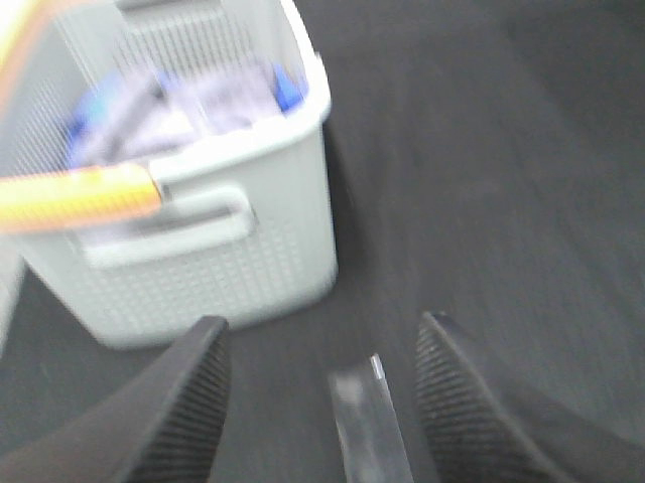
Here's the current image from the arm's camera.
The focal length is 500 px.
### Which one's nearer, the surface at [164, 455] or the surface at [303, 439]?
The surface at [164, 455]

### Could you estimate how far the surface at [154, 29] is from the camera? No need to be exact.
57cm

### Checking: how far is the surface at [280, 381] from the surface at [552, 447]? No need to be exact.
38cm

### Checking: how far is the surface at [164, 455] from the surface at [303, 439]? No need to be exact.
34cm

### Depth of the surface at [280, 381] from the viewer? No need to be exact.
43cm

